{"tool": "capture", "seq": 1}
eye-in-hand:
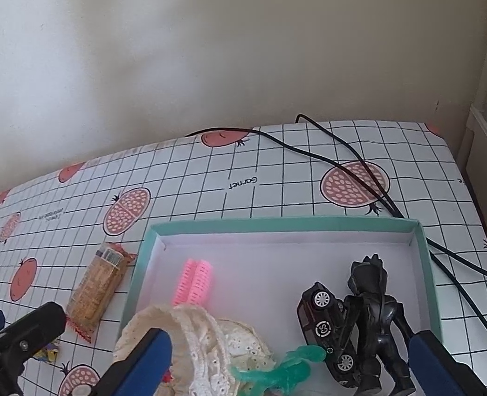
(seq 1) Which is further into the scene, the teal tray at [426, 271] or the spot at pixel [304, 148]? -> My answer is the spot at pixel [304, 148].
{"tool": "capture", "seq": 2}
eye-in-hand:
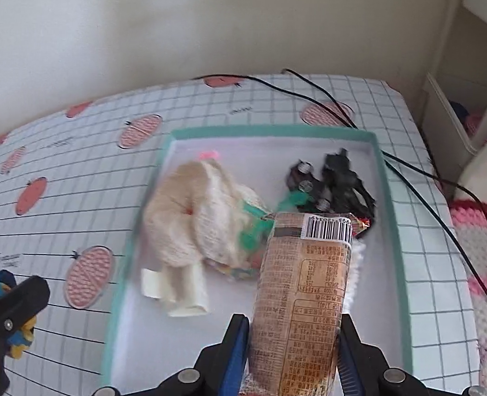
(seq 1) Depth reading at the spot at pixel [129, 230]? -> Its depth is about 0.299 m.
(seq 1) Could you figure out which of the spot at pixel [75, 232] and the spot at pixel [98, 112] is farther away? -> The spot at pixel [98, 112] lies farther out.
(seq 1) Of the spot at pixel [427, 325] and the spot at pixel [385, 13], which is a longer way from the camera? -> The spot at pixel [385, 13] lies farther out.
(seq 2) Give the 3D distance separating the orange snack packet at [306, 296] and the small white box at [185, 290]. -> I get 0.127 m.
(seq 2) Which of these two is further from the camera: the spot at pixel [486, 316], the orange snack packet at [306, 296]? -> My answer is the spot at pixel [486, 316].
